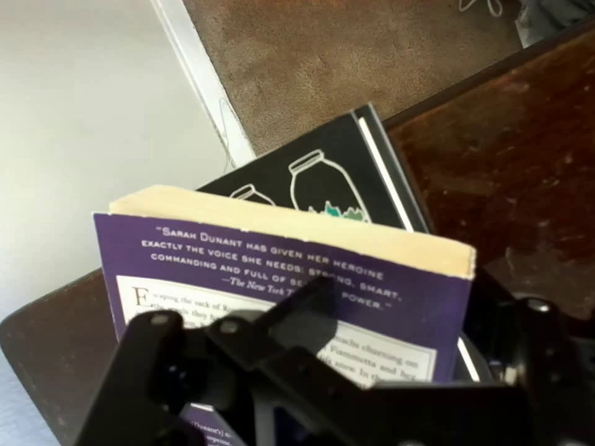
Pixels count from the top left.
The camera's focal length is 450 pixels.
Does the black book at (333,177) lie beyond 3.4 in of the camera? yes
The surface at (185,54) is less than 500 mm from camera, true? no
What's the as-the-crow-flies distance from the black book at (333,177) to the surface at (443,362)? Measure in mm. roughly 81 mm
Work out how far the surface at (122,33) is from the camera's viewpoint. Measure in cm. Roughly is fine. roughly 97 cm
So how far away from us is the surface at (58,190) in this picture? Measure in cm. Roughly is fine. roughly 74 cm
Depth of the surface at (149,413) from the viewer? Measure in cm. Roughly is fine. roughly 9 cm
